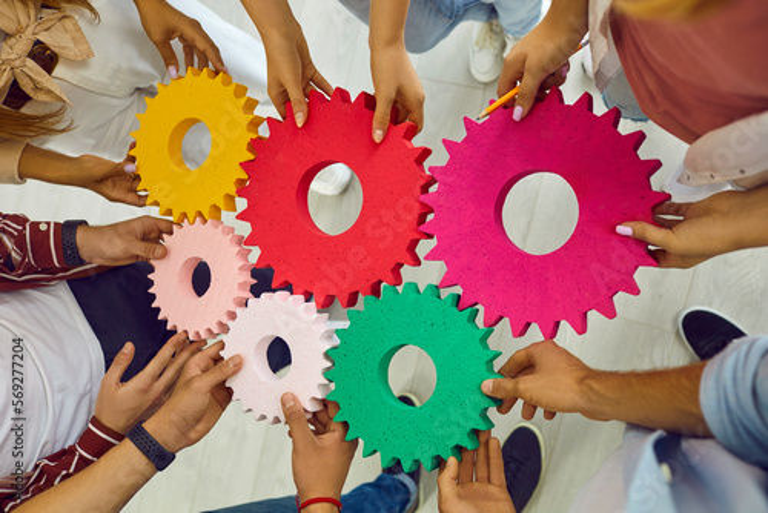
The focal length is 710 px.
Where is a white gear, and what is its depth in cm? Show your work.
Location: (301, 354)
Endpoints: (274, 423), (283, 291)
Apparent size = sqrt((283 - 274)^2 + (423 - 291)^2) = 132 px
True size ≈ 16.8 cm
Distance from the camera = focal length * true size / apparent size = 710 * 16.8 / 132 = 90.4 cm
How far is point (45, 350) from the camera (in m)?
0.923
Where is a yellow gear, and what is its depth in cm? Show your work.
Location: (171, 135)
Endpoints: (175, 221), (214, 72)
Apparent size = sqrt((214 - 175)^2 + (221 - 72)^2) = 154 px
True size ≈ 20.6 cm
Distance from the camera = focal length * true size / apparent size = 710 * 20.6 / 154 = 95.0 cm
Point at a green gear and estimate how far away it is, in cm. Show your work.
Location: (450, 367)
Endpoints: (406, 283), (424, 467)
Apparent size = sqrt((424 - 406)^2 + (467 - 283)^2) = 185 px
True size ≈ 22.2 cm
Distance from the camera = focal length * true size / apparent size = 710 * 22.2 / 185 = 85.2 cm
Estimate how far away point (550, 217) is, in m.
1.276
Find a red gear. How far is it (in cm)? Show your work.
Location: (377, 214)
Endpoints: (327, 306), (338, 89)
Apparent size = sqrt((338 - 327)^2 + (306 - 89)^2) = 217 px
True size ≈ 27.3 cm
Distance from the camera = focal length * true size / apparent size = 710 * 27.3 / 217 = 89.3 cm
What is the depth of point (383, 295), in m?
0.863
